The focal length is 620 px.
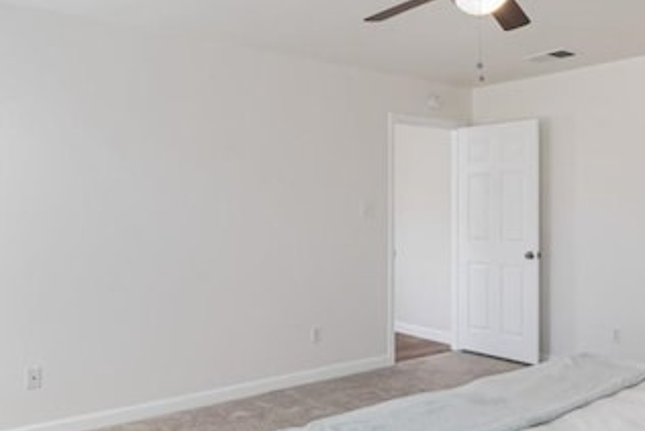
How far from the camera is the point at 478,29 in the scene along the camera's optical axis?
385 centimetres

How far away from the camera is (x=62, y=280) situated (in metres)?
3.66

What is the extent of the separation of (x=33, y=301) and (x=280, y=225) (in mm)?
1672

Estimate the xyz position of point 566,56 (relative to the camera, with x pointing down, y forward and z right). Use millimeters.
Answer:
(-1152, 4461, 1779)

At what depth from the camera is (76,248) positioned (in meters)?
3.71

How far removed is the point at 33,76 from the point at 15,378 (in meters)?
1.68

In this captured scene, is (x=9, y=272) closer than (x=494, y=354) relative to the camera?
Yes

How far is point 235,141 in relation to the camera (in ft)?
14.2

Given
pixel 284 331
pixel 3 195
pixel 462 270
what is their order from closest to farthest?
pixel 3 195 < pixel 284 331 < pixel 462 270

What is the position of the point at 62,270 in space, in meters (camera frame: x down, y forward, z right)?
(0.32, 3.66, -1.49)

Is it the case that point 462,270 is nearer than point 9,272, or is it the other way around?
point 9,272

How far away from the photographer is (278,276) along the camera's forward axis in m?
4.51

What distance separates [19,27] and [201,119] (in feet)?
3.72

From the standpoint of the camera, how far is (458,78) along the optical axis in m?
5.27

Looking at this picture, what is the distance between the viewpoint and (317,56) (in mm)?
4560

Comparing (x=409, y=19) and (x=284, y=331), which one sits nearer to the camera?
(x=409, y=19)

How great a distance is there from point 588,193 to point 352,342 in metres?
2.21

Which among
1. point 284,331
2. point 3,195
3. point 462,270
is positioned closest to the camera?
point 3,195

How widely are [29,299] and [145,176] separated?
0.97m

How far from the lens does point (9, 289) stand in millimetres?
3508

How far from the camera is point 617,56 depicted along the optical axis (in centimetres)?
444

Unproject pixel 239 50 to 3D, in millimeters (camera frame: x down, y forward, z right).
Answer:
(-1122, 4333, -552)

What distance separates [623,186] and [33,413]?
13.9 feet
